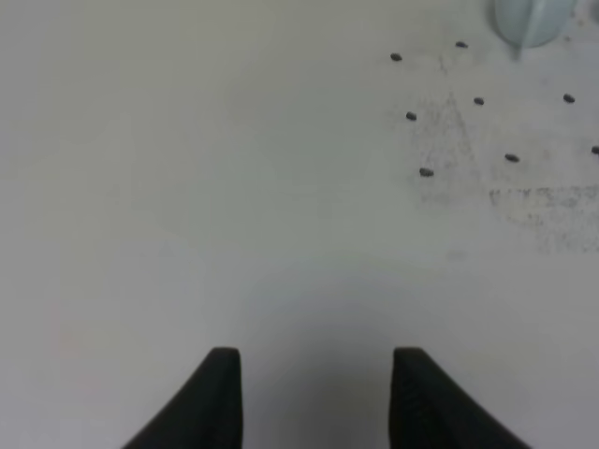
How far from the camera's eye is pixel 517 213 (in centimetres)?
42.6

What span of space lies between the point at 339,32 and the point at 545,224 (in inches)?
10.66

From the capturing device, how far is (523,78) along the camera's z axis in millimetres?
508

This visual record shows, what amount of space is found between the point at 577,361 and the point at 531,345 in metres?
0.03

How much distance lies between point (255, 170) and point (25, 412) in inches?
9.13

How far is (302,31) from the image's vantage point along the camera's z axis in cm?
55.6

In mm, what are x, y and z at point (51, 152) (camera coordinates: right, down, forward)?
(-209, -63, 474)

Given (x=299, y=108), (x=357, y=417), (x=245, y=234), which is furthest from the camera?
(x=299, y=108)

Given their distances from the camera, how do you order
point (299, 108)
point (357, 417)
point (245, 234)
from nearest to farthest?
1. point (357, 417)
2. point (245, 234)
3. point (299, 108)

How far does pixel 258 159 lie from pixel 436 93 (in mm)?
170

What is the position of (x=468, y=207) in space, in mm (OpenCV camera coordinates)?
(124, -17, 431)

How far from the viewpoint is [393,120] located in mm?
485

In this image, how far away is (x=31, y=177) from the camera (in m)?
0.46

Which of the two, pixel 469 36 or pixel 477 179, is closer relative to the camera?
pixel 477 179

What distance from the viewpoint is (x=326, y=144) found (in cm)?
47.1

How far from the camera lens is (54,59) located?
54.2cm

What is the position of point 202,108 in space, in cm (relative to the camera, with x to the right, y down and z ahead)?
(-8.9, -10.6, 49.9)

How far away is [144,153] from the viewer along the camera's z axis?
46.9 cm

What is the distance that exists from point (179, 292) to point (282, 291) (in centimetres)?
7.1

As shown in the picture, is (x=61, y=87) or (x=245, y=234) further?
(x=61, y=87)

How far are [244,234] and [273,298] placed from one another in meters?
0.06

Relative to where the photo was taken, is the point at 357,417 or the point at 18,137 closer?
the point at 357,417

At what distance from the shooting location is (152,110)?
0.50m
